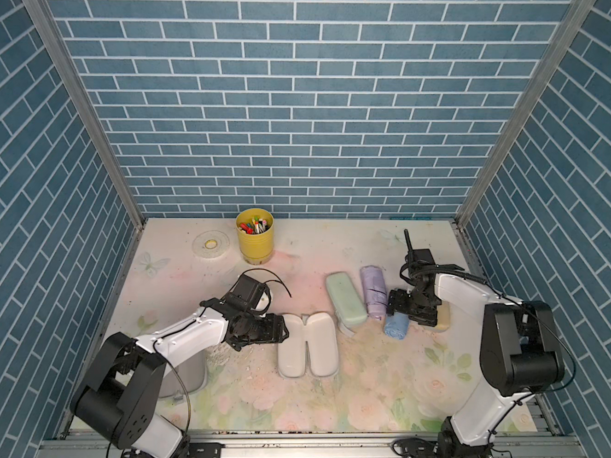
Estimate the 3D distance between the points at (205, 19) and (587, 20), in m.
0.86
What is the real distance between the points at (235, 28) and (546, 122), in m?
0.82
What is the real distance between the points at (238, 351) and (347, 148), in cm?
67.6
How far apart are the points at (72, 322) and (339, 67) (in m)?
0.95
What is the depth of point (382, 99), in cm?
92.5
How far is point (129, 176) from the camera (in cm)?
112.2
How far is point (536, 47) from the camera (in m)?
0.83
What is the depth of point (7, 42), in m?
0.69
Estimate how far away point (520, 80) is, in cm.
89.6
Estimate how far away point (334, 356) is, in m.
0.89
